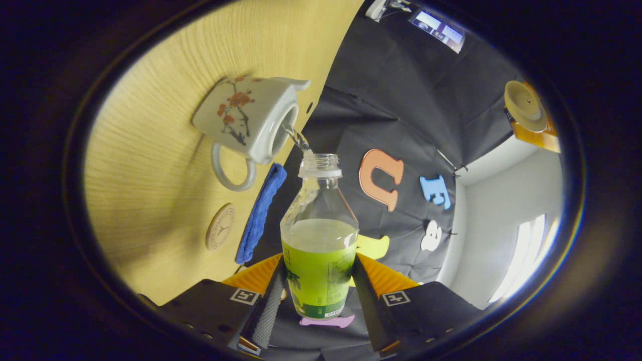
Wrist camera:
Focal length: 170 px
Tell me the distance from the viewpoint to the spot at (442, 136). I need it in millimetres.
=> 959 millimetres.
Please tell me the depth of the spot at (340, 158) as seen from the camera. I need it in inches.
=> 30.7 inches.
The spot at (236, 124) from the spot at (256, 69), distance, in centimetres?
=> 10.8 centimetres.
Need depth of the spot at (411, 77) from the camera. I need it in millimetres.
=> 603 millimetres.
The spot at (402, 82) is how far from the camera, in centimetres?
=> 67.1 centimetres.
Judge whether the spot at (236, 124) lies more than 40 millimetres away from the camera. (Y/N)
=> Y.
